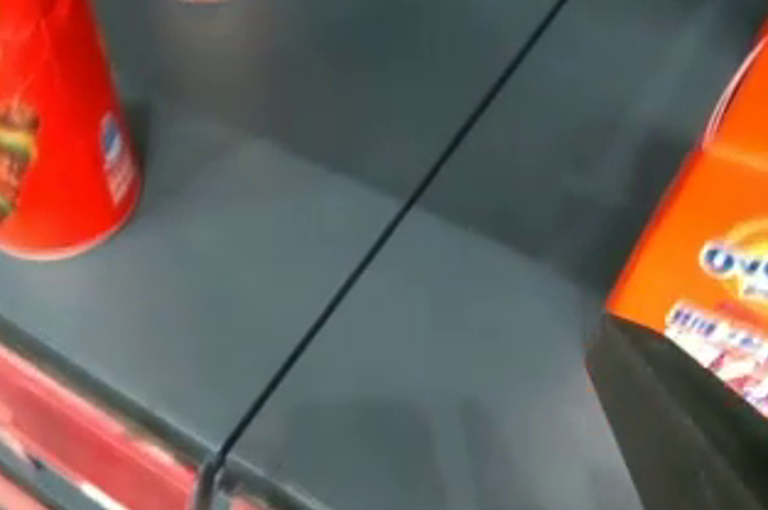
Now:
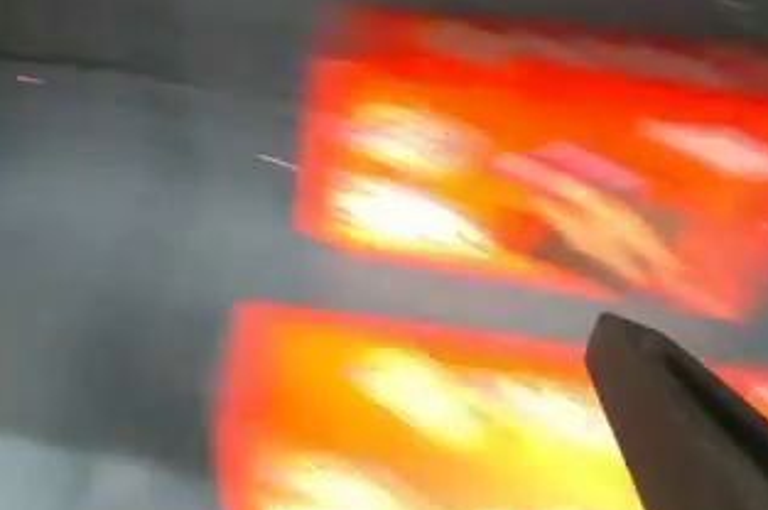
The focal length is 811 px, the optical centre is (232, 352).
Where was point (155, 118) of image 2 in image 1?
out of view
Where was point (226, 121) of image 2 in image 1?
out of view
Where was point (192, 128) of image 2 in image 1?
out of view
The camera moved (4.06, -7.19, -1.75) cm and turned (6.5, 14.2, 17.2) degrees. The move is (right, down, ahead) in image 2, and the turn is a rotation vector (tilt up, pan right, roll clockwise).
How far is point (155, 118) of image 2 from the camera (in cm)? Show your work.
In image 1: out of view, so can't triangulate
Estimated depth ≈ 43.5 cm
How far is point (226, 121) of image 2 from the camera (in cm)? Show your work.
In image 1: out of view, so can't triangulate
Estimated depth ≈ 42.2 cm
